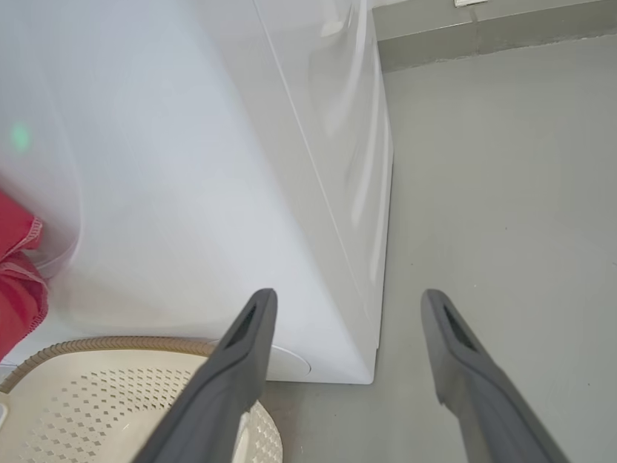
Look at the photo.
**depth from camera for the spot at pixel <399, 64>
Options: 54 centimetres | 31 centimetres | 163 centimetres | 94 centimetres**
94 centimetres

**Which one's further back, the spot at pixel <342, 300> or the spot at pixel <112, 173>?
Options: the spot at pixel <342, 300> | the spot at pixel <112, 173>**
the spot at pixel <342, 300>

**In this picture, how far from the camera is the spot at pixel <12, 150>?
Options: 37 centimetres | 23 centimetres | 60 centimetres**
23 centimetres

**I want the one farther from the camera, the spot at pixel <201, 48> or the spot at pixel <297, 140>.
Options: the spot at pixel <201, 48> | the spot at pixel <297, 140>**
the spot at pixel <297, 140>

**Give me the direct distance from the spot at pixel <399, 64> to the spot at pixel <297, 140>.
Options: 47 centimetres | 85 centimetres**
85 centimetres

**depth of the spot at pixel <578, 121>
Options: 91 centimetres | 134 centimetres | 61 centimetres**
61 centimetres

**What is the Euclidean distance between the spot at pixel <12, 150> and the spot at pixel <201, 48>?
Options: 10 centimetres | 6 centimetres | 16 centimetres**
16 centimetres

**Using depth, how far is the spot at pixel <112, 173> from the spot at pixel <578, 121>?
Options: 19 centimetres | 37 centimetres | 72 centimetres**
72 centimetres

